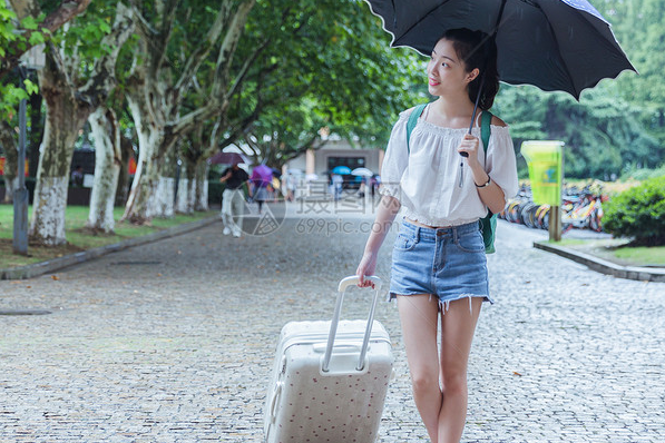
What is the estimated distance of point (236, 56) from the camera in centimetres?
3055

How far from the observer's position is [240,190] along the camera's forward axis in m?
23.6

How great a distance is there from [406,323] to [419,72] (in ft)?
82.5

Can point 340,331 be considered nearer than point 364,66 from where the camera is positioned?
Yes

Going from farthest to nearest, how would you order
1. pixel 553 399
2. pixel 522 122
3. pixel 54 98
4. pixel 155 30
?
pixel 522 122 → pixel 155 30 → pixel 54 98 → pixel 553 399

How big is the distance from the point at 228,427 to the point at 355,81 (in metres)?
21.5

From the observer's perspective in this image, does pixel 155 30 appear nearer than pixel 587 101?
Yes

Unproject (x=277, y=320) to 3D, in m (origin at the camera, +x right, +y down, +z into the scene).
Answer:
(-0.51, 0.92, 9.43)

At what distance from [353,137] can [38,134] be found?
1143 inches

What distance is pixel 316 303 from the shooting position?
10800 mm

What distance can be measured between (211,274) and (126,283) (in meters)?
1.65

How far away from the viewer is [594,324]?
9.47 meters

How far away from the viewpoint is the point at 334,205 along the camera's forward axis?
49.6m

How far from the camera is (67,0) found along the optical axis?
597 inches

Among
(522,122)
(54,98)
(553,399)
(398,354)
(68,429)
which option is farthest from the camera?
(522,122)

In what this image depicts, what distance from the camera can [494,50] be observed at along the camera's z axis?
412 cm

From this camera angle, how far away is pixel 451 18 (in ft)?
14.4

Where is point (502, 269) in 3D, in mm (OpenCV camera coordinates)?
(2633, 748, 15579)

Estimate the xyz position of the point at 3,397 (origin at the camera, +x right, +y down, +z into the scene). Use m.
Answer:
(-1.91, 1.03, 5.82)

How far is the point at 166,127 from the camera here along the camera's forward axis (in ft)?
80.4

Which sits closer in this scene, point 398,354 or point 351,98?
point 398,354

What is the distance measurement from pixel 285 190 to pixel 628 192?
43713mm

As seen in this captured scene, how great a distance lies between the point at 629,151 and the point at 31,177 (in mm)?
32719
